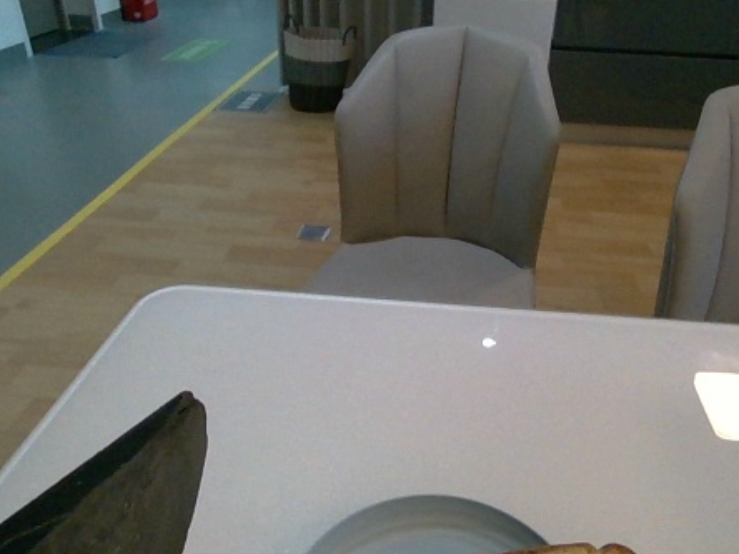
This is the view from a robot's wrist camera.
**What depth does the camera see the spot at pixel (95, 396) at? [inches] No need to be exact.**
26 in

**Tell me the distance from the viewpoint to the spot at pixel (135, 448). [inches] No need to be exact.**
3 in

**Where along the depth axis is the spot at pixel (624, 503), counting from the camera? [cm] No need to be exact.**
52 cm

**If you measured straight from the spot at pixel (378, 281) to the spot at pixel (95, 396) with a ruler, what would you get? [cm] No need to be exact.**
78 cm

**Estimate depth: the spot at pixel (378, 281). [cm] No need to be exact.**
137 cm

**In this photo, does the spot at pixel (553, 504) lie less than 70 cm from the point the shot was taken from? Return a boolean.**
true

